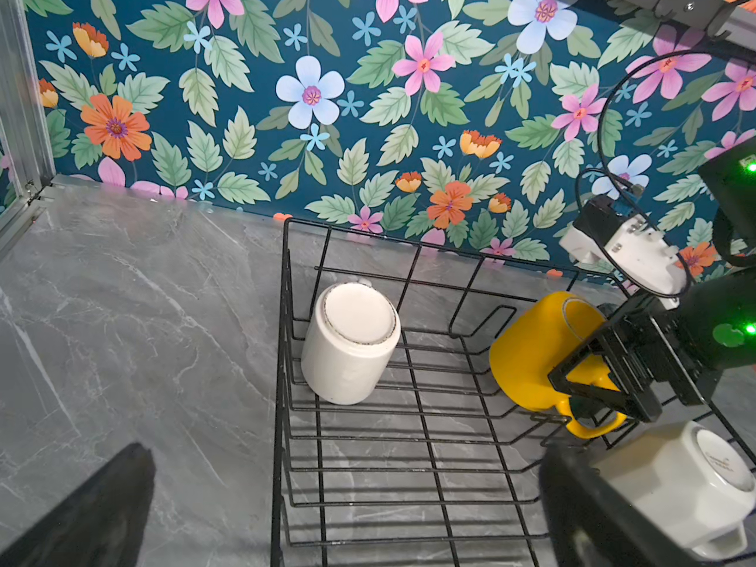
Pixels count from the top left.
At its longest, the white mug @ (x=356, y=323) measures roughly 11.2 centimeters.
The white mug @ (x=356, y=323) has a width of 7.8 centimeters.
